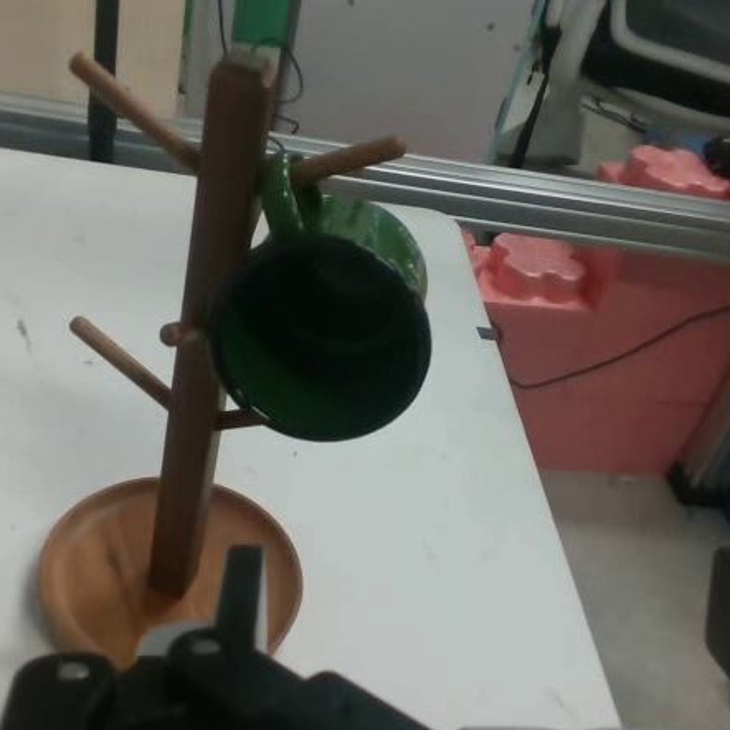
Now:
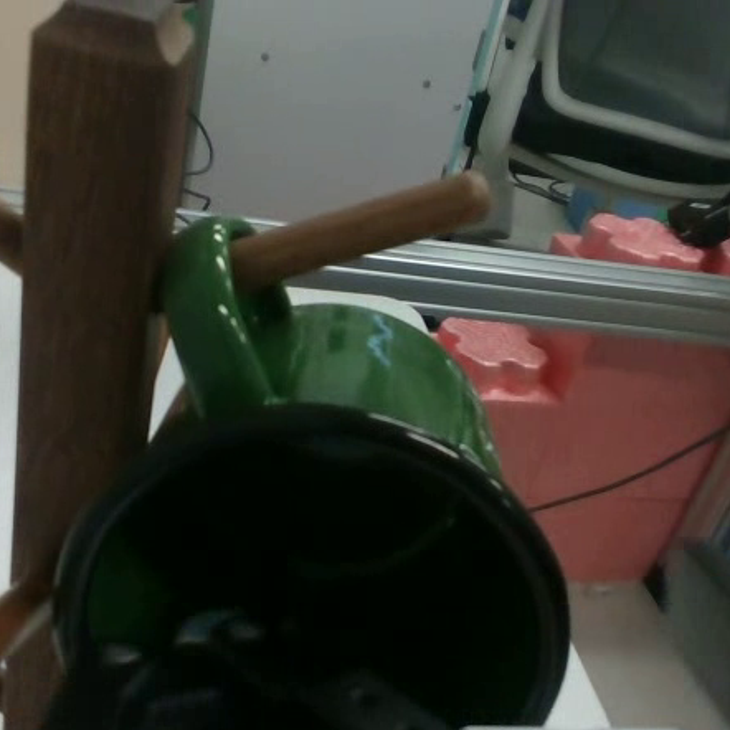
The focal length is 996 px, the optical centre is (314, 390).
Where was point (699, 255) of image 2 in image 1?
[725, 185]
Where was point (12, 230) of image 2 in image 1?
[192, 155]
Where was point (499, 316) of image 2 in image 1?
[538, 232]
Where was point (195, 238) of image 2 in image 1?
[274, 161]
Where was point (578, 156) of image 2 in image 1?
[642, 90]
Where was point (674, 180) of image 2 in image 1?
[729, 116]
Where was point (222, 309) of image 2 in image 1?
[284, 193]
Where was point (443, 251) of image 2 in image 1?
[496, 175]
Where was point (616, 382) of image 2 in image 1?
[644, 295]
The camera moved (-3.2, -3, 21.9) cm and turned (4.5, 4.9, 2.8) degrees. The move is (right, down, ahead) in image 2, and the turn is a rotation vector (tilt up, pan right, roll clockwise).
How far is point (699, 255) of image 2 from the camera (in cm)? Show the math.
In image 1: (725, 185)
Lens distortion: small
Without the rotation = (725, 185) rotated by (-4.5, -4.9, -2.8) degrees = (616, 253)
Shift in x = 616 - 699 = -83 px
Pixels from centre = 616 - 314 = 302 px
Depth = (focal length · move right - pixels from centre · move ahead) / shift = (996 · (-3.2) - 302 · 21.9) / (-83) = (-3187.2 - 6613.8) / (-83) = -9801 / (-83) = 118.1 cm
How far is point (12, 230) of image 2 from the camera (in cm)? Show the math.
In image 1: (192, 155)
Lens distortion: small
Without the rotation = (192, 155) rotated by (-4.5, -4.9, -2.8) degrees = (97, 242)
Shift in x = 97 - 12 = 85 px
Pixels from centre = 97 - 314 = -217 px
Depth = (focal length · move right - pixels from centre · move ahead) / shift = (996 · (-3.2) - (-217) · 21.9) / 85 = (-3187.2 - (-4752.3)) / 85 = 1565.1 / 85 = 18.4 cm
